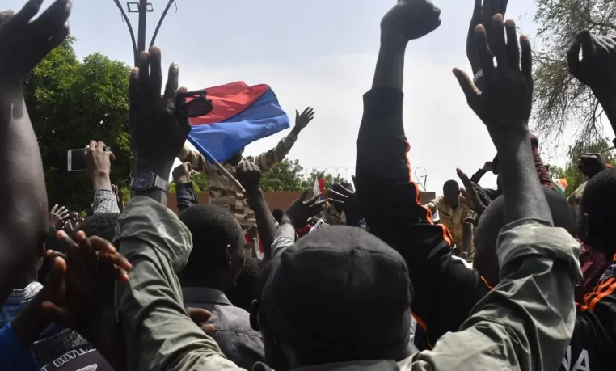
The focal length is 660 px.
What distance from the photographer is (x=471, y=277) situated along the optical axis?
2.09m

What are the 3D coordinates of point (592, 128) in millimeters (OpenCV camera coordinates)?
(7631, -1515, 17701)

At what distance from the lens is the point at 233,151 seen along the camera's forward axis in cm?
631

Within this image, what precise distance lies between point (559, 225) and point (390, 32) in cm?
99

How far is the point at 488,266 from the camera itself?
98.8 inches

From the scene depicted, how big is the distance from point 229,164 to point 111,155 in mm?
3625

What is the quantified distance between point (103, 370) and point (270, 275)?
0.82 m

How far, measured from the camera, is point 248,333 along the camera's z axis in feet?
8.45

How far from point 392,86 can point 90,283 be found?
1.15 meters

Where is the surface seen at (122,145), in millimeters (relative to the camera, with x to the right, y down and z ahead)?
(-6695, -1458, 23789)

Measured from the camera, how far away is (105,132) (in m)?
24.2

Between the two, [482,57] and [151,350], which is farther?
[482,57]

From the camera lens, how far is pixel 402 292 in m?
1.47

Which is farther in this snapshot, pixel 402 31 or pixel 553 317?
pixel 402 31

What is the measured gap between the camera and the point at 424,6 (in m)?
2.23

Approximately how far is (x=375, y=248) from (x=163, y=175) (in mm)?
700

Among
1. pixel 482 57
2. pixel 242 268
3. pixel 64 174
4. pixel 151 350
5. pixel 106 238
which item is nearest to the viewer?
pixel 151 350

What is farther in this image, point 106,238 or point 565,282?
point 106,238

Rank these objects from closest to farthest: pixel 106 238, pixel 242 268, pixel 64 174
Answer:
pixel 106 238
pixel 242 268
pixel 64 174

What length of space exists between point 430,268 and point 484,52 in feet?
2.23

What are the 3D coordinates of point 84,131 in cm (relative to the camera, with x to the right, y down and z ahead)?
(-815, -197, 2403)

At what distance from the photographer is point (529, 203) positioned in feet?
5.49

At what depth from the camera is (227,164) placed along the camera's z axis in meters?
7.22
